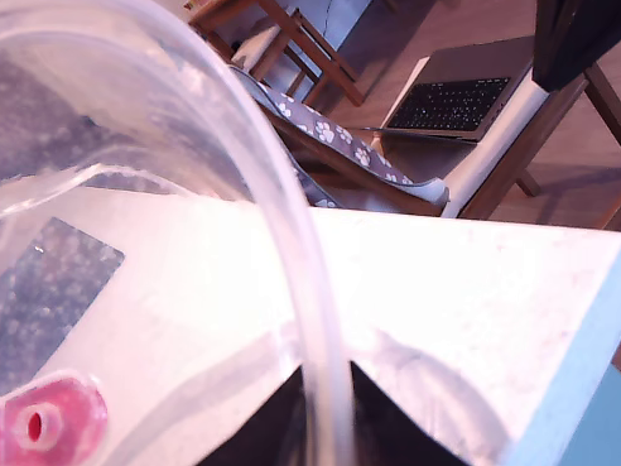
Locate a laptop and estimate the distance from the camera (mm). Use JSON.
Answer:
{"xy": [471, 99], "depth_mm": 1031}

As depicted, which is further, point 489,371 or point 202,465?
point 489,371

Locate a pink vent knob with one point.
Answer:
(34, 422)

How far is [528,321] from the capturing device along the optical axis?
0.524 feet

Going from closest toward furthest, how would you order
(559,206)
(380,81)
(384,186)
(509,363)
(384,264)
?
(509,363)
(384,264)
(384,186)
(559,206)
(380,81)

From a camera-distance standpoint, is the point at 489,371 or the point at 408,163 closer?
the point at 489,371

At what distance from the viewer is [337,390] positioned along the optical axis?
11.2 centimetres

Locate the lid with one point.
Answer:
(85,262)

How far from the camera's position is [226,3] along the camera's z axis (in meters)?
2.38

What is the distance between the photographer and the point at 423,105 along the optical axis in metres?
1.14

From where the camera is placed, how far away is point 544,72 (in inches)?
9.27

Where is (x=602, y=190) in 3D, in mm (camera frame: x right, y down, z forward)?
(653, -95, 1286)

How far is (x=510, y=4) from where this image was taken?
6.633ft

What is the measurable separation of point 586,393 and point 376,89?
2341mm

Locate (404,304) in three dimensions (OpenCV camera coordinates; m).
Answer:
(0.033, 0.026, 0.202)

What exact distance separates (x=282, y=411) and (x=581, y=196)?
4.497ft

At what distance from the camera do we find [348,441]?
10.7cm

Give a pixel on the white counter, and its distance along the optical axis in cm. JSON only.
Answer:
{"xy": [463, 312], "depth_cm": 17.9}

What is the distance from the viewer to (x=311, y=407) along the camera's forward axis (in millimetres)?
111

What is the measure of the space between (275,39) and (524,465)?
253.3cm

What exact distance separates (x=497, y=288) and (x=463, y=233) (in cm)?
3.3
